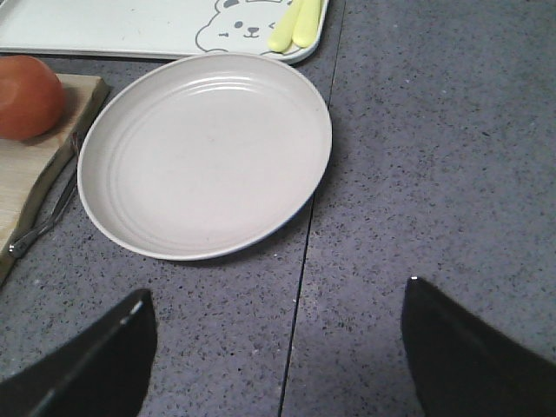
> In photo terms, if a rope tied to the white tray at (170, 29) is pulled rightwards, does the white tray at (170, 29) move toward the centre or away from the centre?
toward the centre
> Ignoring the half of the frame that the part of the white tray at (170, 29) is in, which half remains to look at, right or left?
right
